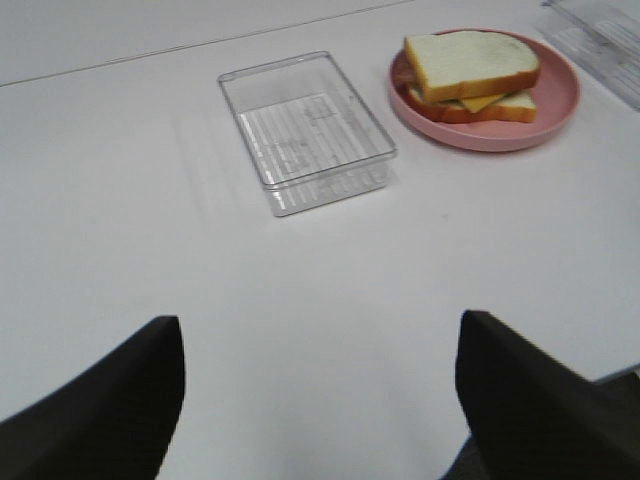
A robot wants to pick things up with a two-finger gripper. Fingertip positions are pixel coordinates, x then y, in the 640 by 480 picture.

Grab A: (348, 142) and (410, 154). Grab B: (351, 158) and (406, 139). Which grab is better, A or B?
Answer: A

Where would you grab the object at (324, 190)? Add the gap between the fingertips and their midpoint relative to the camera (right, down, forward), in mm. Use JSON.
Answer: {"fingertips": [[233, 152], [256, 146]], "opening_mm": 25, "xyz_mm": [-76, -72, 512]}

